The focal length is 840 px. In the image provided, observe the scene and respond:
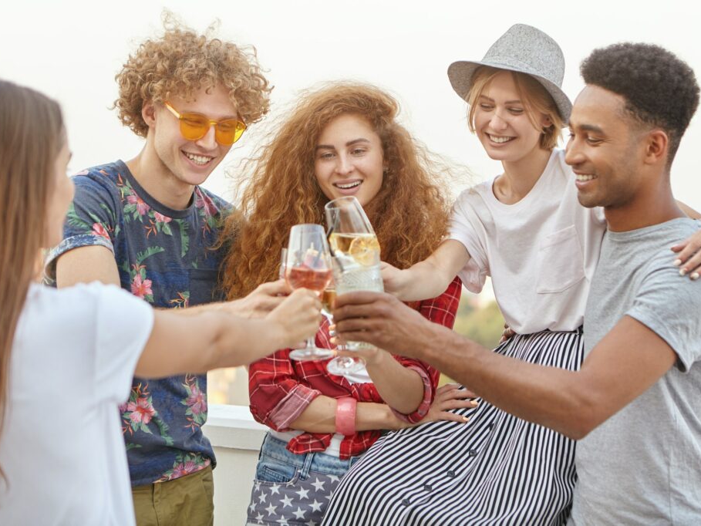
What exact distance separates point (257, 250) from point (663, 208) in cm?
174

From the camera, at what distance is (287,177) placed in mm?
3833

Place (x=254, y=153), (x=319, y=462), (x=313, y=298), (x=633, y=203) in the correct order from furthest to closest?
(x=254, y=153)
(x=319, y=462)
(x=633, y=203)
(x=313, y=298)

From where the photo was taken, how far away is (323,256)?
2.51 meters

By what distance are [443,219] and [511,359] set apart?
1209mm

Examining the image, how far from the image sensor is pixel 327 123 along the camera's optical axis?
3.78 m

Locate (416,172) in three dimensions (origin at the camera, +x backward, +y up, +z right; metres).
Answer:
(-3.90, 0.42, 0.31)

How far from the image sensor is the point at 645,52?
9.45 ft

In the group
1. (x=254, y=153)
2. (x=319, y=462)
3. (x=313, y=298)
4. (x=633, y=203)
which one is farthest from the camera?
(x=254, y=153)

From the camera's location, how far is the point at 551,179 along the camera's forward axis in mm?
3531

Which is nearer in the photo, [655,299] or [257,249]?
[655,299]

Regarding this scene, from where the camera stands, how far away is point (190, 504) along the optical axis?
378 cm

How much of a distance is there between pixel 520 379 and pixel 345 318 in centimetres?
57

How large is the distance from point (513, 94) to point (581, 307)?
37.5 inches

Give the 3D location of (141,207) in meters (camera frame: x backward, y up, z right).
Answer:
(-3.61, 0.24, -0.89)

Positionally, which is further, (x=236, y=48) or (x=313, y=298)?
(x=236, y=48)

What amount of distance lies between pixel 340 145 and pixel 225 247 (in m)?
0.73

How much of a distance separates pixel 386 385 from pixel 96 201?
4.58ft

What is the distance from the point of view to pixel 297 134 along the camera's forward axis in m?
3.82

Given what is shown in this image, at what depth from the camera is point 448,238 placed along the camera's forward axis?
11.9ft

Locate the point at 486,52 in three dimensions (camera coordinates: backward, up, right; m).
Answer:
(-3.69, 0.92, 0.59)

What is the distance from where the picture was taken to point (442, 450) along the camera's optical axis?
3247 millimetres

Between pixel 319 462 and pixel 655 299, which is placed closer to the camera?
pixel 655 299
